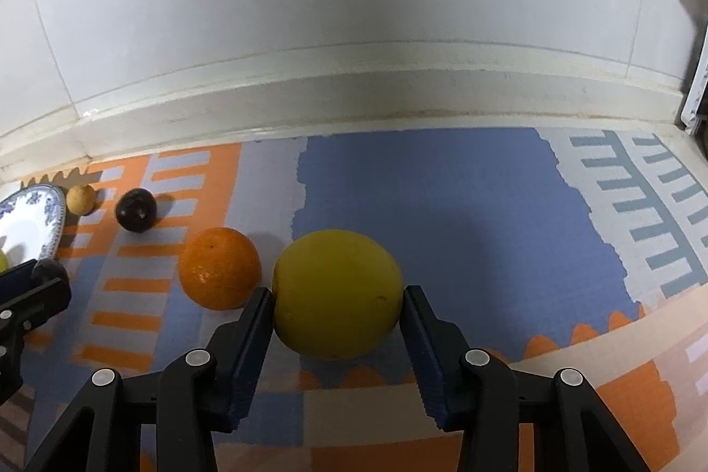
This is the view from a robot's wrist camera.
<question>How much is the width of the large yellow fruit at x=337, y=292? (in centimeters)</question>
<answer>Measured across, the large yellow fruit at x=337, y=292 comes to 4.2 centimeters.</answer>
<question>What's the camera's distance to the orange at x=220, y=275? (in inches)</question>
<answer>The orange at x=220, y=275 has a depth from the camera of 5.4 inches.</answer>
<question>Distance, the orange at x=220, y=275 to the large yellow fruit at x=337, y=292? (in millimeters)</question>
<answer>The straight-line distance between the orange at x=220, y=275 and the large yellow fruit at x=337, y=292 is 64 millimeters.</answer>
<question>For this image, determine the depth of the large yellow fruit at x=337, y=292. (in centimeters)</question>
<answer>The large yellow fruit at x=337, y=292 appears at a camera distance of 9.8 centimeters.</answer>
